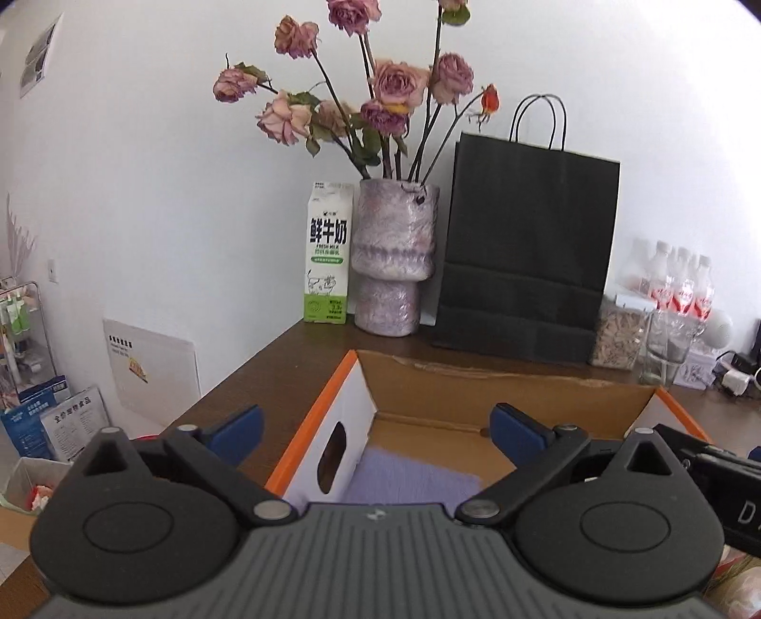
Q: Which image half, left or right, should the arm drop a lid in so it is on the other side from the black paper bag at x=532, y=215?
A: left
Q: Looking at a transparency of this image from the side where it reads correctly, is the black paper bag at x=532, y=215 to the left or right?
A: right
